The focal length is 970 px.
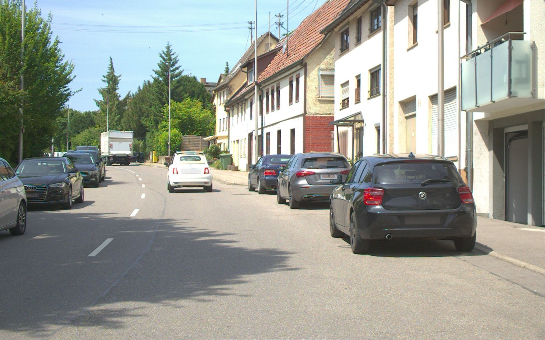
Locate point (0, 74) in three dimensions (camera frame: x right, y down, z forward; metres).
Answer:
(-13.21, -4.47, 47.56)

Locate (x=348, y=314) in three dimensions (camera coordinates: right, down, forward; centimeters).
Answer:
(73, 138, 909)

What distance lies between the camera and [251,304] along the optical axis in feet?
32.2

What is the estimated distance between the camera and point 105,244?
16.2m

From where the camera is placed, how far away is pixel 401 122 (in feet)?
110

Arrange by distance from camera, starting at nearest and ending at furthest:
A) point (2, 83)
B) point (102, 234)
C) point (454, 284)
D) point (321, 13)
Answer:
1. point (454, 284)
2. point (102, 234)
3. point (2, 83)
4. point (321, 13)

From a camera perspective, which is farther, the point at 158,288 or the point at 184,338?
the point at 158,288

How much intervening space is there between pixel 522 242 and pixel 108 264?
670 cm

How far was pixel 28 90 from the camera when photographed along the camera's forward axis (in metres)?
40.2

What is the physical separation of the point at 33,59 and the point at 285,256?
29.7m

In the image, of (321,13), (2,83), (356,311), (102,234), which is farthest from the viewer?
(321,13)

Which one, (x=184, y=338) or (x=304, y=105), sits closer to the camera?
(x=184, y=338)

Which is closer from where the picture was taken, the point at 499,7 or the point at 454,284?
the point at 454,284

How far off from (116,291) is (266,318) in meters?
2.52

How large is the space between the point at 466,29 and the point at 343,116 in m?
17.9

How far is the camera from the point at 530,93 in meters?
18.7

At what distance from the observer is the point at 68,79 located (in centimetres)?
4306

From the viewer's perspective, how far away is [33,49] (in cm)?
4182

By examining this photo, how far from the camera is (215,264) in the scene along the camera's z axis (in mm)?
13279

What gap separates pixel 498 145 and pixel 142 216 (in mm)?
8744

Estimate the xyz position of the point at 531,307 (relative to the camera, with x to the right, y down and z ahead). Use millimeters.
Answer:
(2529, 1358, 9416)

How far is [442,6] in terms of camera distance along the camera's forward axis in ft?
90.2

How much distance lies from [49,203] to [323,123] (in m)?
19.4
